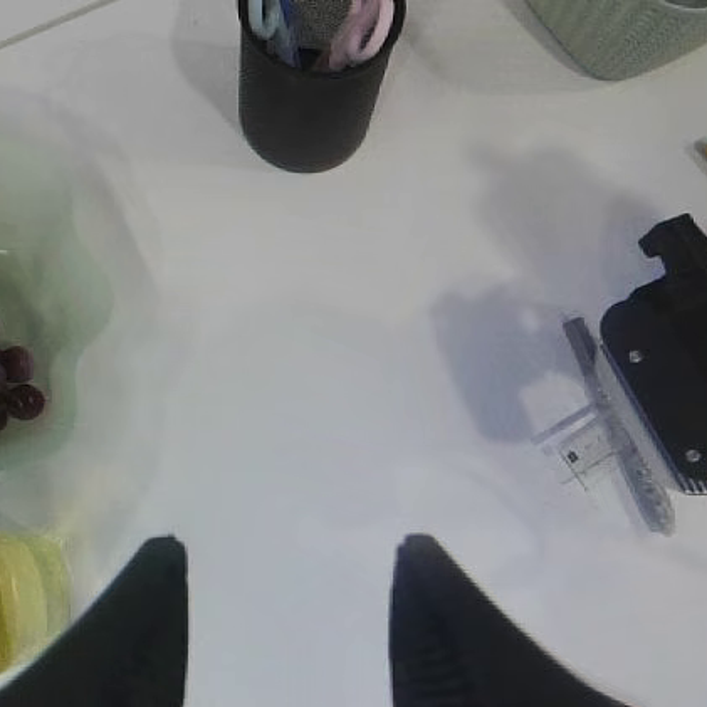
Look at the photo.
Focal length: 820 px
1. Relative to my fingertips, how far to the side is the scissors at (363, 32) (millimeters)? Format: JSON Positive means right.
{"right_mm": 38}
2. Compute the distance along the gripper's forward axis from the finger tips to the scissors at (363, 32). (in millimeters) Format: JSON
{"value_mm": 336}
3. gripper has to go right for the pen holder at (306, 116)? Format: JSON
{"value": true}
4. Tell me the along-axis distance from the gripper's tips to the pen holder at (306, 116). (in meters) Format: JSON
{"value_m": 0.361}
